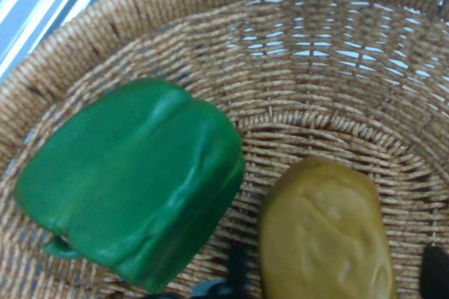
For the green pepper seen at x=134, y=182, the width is 6.8 cm.
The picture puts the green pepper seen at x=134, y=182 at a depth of 16.3 cm.
